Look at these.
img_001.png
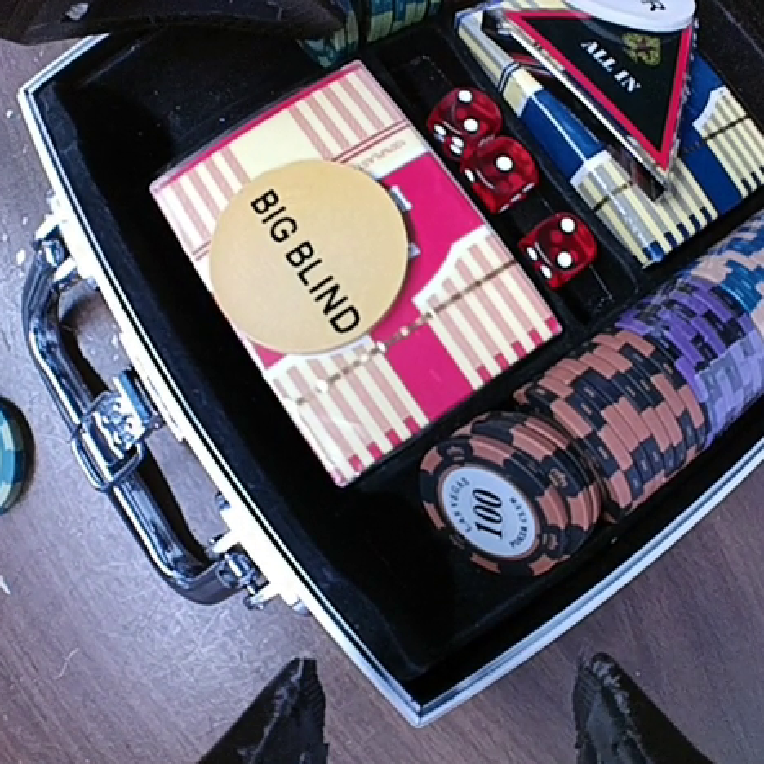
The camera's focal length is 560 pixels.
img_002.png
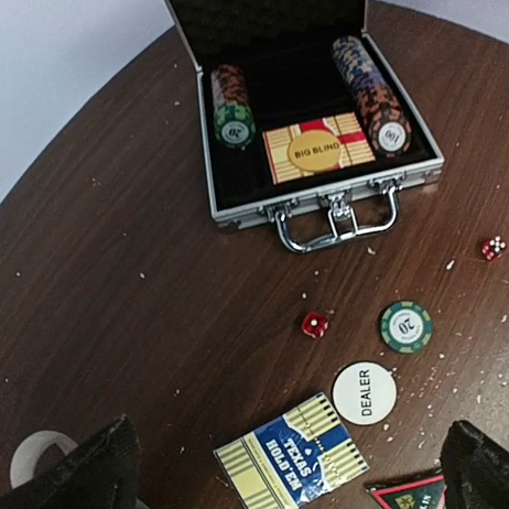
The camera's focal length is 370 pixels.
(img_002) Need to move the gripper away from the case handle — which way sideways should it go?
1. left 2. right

1. left

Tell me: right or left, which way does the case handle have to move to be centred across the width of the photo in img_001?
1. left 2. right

2. right

